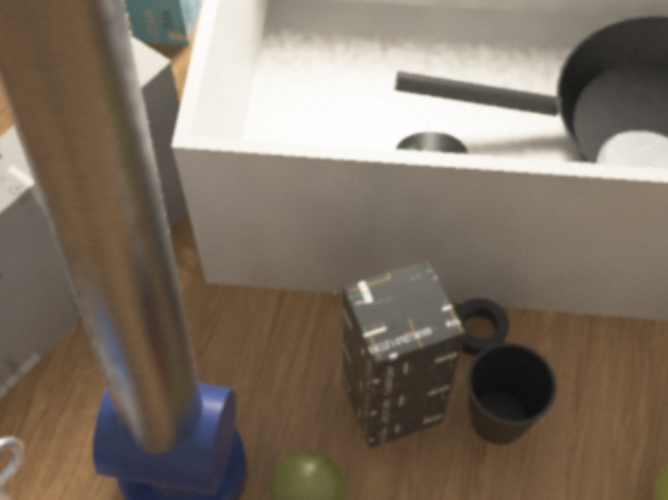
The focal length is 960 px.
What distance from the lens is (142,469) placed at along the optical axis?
726mm

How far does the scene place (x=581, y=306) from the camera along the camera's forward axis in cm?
91.7

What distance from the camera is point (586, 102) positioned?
1.05m

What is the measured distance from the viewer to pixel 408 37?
1.11m

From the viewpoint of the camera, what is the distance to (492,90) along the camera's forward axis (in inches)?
39.16
